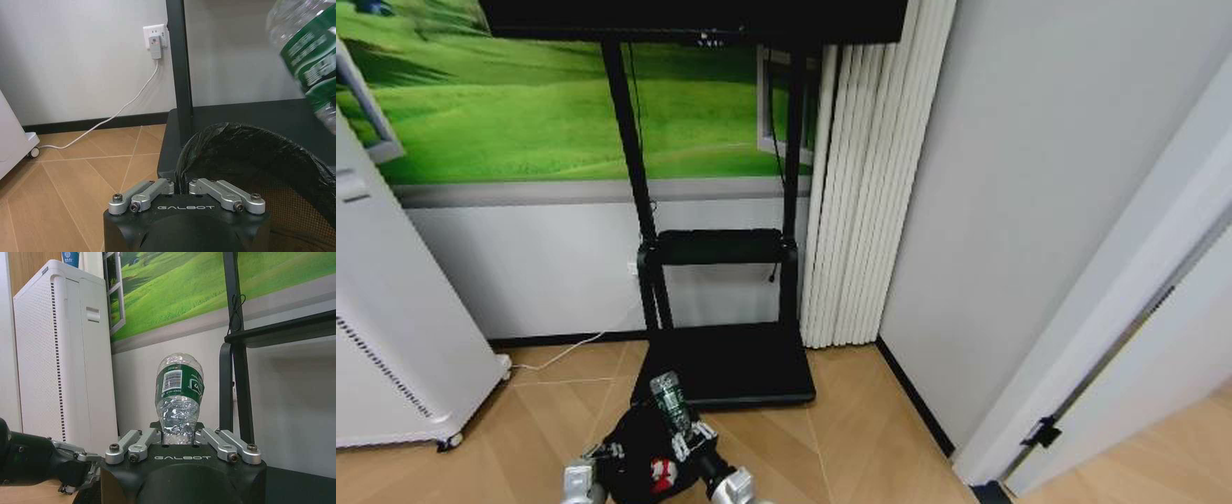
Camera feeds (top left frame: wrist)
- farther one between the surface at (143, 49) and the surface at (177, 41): surface at (143, 49)
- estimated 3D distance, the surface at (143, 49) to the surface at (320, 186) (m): 0.76
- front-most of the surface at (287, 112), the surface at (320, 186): surface at (320, 186)
